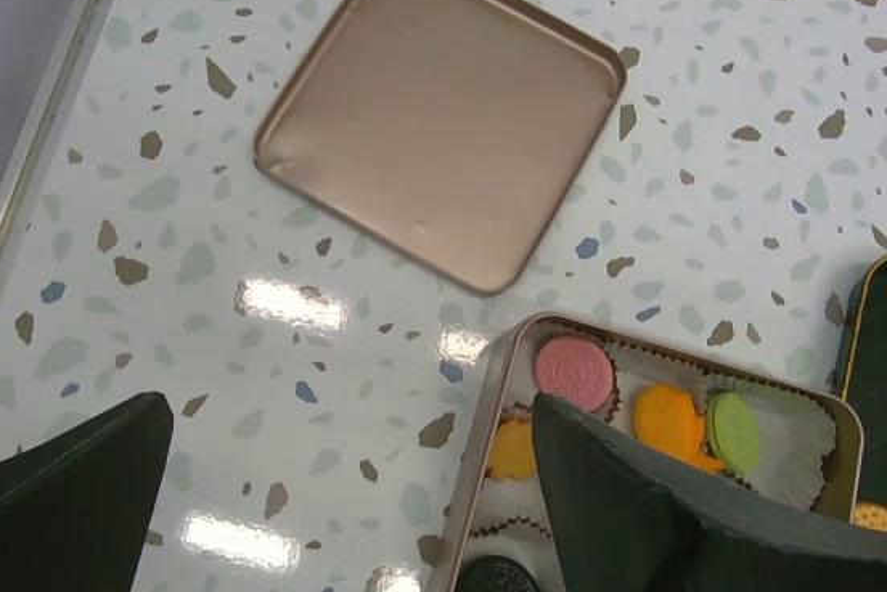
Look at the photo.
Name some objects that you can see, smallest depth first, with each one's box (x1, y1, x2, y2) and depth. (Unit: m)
1. green round cookie: [710, 393, 762, 473]; 0.342 m
2. orange cookie: [488, 418, 537, 481]; 0.344 m
3. orange cookie: [635, 383, 723, 473]; 0.344 m
4. pink round cookie: [535, 336, 614, 412]; 0.346 m
5. white paper liner: [709, 375, 837, 510]; 0.349 m
6. white paper liner: [471, 475, 551, 531]; 0.354 m
7. white paper liner: [606, 343, 707, 439]; 0.361 m
8. white paper liner: [503, 320, 625, 421]; 0.365 m

